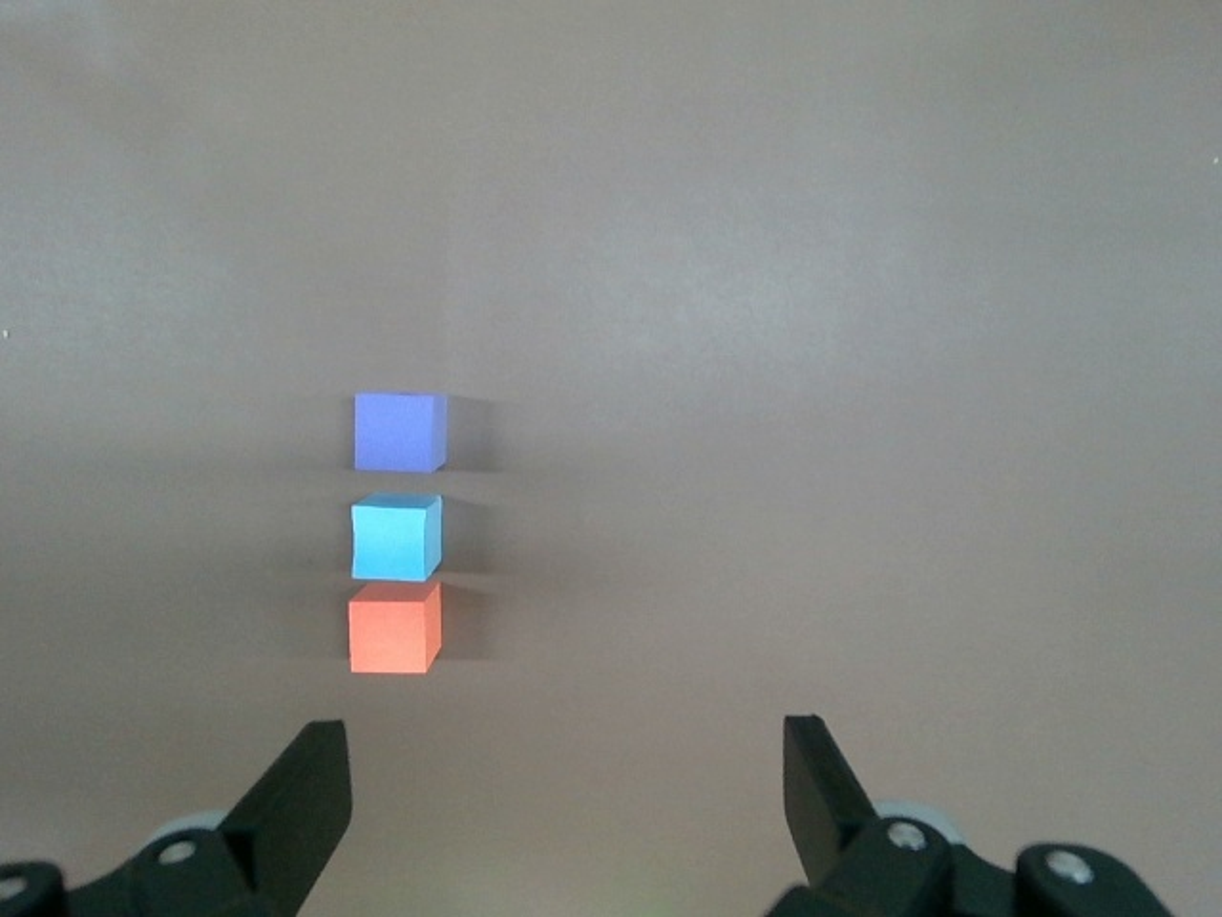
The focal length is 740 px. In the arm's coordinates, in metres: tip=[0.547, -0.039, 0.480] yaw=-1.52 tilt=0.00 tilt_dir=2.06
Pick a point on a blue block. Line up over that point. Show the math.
Blue block: at (396, 526)
Going straight down, the gripper lands at: (600, 465)
Gap right in the image ~ -0.159 m
Gap up in the image ~ -0.039 m
Image right, in the arm's axes = (cos(yaw), sin(yaw)) = (cos(-1.52), sin(-1.52)) = (0.051, -0.999)
Image up, in the arm's axes = (-sin(yaw), cos(yaw)) = (0.999, 0.051)
Move = gap right * image right + gap up * image up = -0.159 * (0.051, -0.999) + (-0.039) * (0.999, 0.051) = (-0.047, 0.157) m
Goal = tip + move = (0.547, -0.039) + (-0.047, 0.157) = (0.500, 0.118) m
Length of the move = sqrt((-0.047)**2 + 0.157**2) = 0.164 m
Lined up before the move (within 0.02 m)? 0.164 >= 0.02, so no
